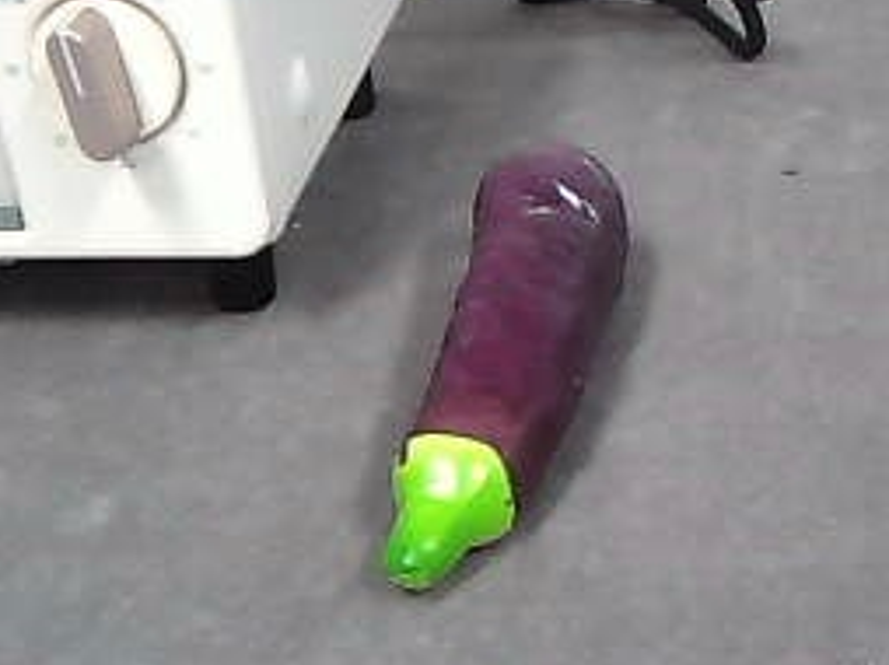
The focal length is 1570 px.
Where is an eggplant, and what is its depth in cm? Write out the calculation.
Pixel: (537, 292)
Edges: (441, 353), (582, 394)
Apparent size = √((582 - 441)² + (394 - 353)²) = 147 px
Physical size ≈ 3.5 cm
Distance = focal length × physical size / apparent size = 1570 × 3.5 / 147 = 37.4 cm
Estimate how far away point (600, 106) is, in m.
0.574
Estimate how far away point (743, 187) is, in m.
0.512
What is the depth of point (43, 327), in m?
0.442
